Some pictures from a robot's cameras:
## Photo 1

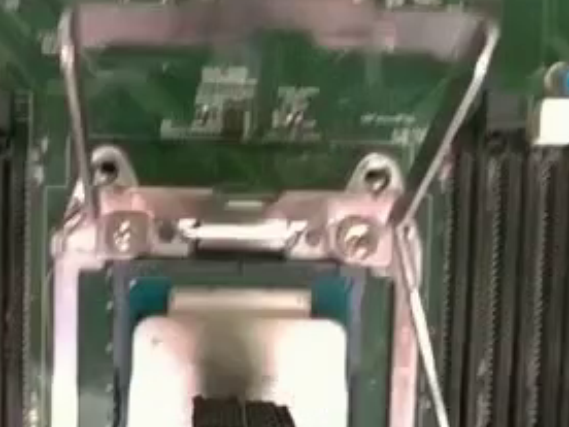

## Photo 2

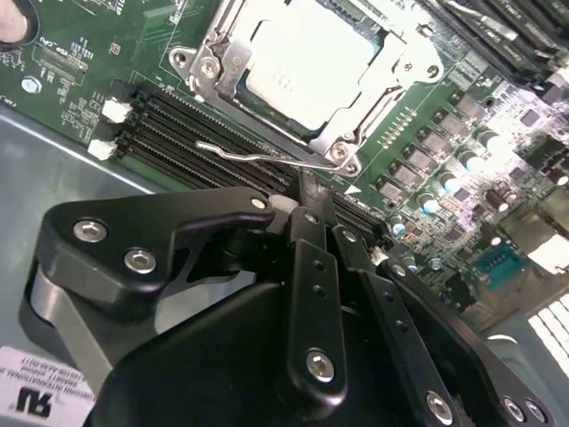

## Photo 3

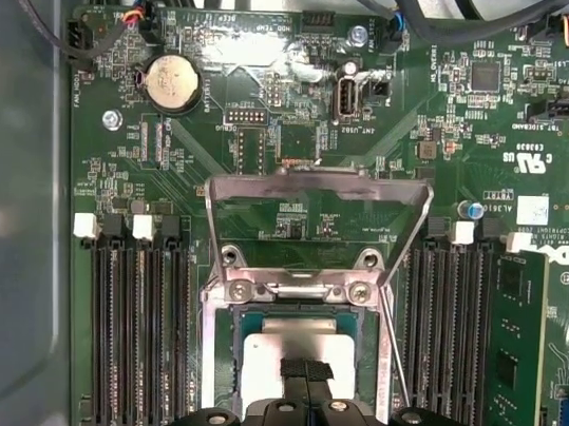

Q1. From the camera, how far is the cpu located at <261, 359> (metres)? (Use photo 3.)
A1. 0.16 meters from the camera.

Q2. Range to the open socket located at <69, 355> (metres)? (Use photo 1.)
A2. 0.17 meters from the camera.

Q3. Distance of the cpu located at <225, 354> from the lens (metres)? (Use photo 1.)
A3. 0.17 meters.

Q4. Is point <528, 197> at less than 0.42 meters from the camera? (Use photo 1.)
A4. yes

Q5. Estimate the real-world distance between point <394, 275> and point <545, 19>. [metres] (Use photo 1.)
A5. roughly 0.06 meters

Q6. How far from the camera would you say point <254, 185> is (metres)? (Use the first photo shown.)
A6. About 0.17 meters.

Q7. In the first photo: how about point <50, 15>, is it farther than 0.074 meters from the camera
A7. yes

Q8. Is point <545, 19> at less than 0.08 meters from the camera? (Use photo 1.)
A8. no

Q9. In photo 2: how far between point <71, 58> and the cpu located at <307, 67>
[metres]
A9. My estimate is 0.10 meters.

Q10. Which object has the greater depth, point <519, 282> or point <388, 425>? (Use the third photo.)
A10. That would be point <519, 282>.

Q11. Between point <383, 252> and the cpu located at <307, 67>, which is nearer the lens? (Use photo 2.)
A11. The cpu located at <307, 67>, by the look of it.

